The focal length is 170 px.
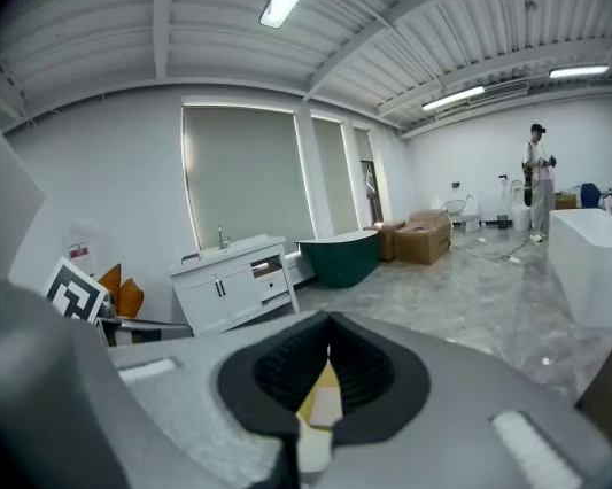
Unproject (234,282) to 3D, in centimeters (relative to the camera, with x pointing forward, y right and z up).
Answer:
(140.3, -58.6, -31.7)

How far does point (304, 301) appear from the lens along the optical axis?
74.85 inches

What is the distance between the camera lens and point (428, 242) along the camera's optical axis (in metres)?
1.849

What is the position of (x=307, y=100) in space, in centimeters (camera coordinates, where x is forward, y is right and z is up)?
(209.3, -4.3, 210.6)

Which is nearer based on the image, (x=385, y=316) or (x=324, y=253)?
(x=385, y=316)

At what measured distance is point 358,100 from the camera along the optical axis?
7.828ft

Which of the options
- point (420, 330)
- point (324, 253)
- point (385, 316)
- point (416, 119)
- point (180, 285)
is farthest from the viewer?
point (416, 119)

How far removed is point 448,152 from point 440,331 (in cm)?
402.1

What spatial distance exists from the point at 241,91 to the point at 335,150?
1.663 m

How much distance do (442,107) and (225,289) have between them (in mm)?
4762

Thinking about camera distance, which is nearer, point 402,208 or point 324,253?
point 324,253

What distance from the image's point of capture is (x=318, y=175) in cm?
233.3

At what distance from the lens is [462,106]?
2024 mm

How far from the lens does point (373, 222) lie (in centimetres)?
332.1

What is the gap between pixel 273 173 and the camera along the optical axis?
211.5 centimetres

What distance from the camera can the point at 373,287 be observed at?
5.948 ft

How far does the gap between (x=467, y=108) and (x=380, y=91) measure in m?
1.941

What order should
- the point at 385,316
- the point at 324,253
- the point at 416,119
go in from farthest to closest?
1. the point at 416,119
2. the point at 324,253
3. the point at 385,316

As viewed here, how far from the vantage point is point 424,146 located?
326.0cm

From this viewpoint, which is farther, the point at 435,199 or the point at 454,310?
the point at 435,199

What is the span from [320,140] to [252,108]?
1.126 m

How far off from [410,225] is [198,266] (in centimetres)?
259.9

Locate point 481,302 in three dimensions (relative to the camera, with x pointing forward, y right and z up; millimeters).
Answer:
(979, 1406, -516)
